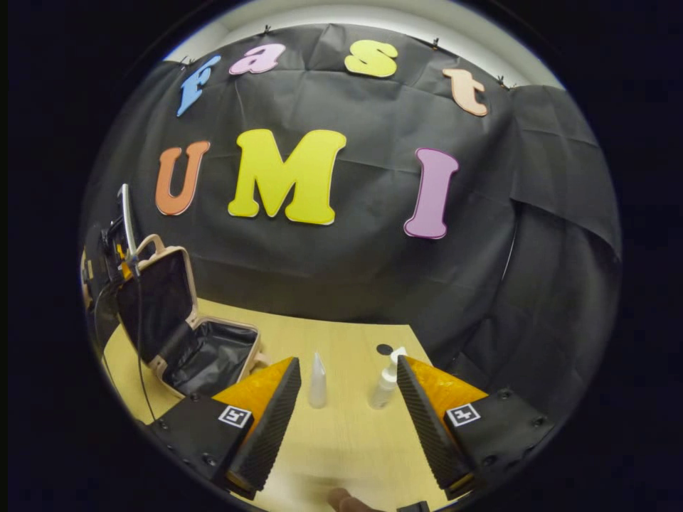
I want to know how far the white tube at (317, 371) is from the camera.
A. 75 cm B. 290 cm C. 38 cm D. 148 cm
C.
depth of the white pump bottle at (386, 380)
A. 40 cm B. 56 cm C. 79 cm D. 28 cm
A.
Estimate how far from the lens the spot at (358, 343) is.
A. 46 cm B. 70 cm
B.
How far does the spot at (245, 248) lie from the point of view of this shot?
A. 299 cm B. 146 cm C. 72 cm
C.
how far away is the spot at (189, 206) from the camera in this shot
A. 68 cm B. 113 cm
A.
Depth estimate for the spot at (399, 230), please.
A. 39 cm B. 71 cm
B.
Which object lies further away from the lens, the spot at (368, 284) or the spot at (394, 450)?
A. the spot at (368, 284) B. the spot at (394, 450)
A.
